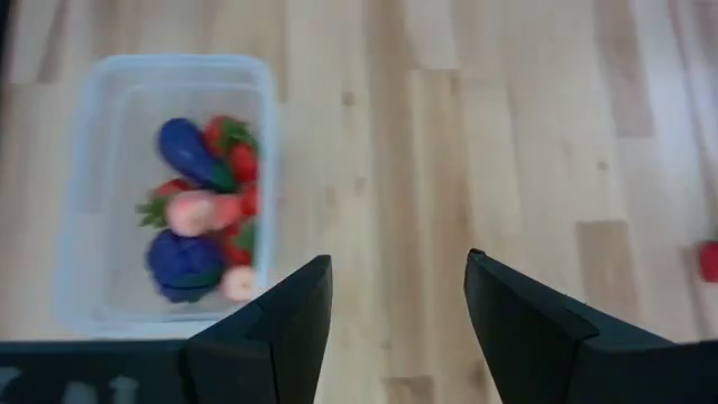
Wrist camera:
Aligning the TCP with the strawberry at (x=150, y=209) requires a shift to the left.
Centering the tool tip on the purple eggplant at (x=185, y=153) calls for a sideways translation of fourteen centimetres to the left.
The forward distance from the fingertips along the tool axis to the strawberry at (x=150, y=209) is fifteen centimetres.
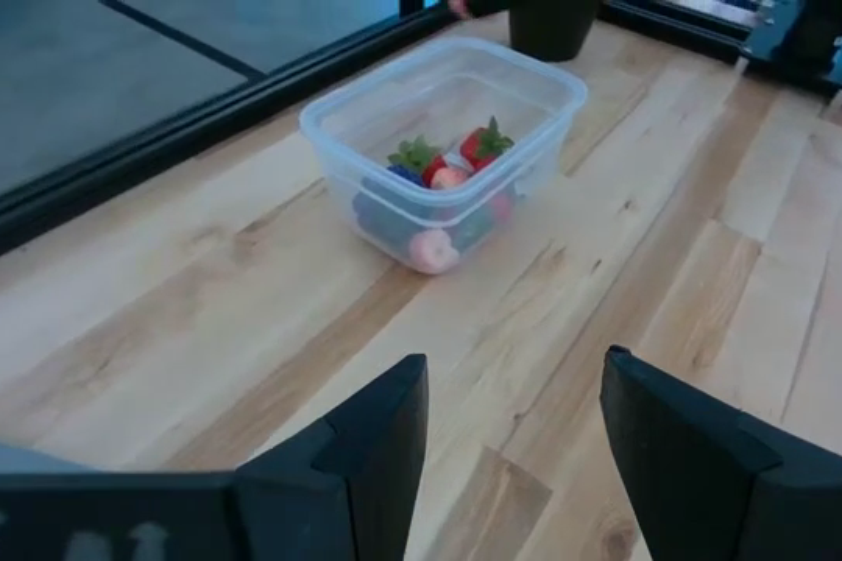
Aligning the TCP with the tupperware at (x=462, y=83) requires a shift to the left.
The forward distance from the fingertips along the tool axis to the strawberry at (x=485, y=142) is thirty-one centimetres.
